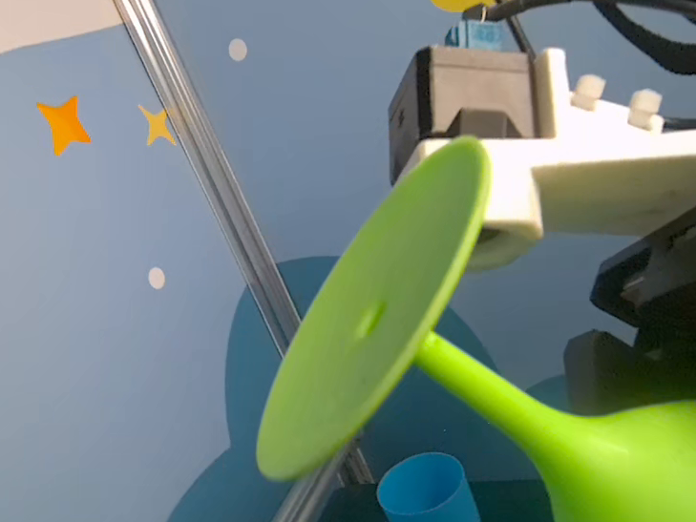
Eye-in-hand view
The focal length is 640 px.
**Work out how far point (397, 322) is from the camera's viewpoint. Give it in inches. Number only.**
5

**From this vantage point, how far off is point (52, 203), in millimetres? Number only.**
628

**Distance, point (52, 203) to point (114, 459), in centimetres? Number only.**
26

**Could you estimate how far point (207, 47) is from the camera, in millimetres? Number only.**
790

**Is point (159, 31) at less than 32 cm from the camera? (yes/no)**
no

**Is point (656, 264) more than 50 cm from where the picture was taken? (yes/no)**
no

